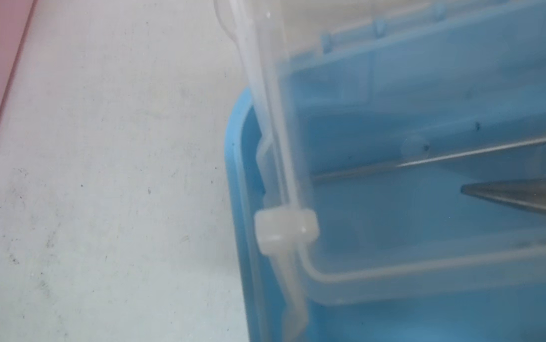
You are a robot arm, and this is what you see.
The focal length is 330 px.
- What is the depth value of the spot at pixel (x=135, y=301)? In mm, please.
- 168 mm
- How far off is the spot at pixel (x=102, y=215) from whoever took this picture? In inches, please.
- 7 in
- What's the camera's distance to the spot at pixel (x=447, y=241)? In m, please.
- 0.16 m
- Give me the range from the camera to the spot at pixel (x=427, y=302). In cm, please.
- 15 cm
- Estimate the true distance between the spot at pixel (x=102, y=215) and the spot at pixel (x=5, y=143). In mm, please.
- 89 mm
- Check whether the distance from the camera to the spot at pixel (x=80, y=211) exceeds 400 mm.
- no
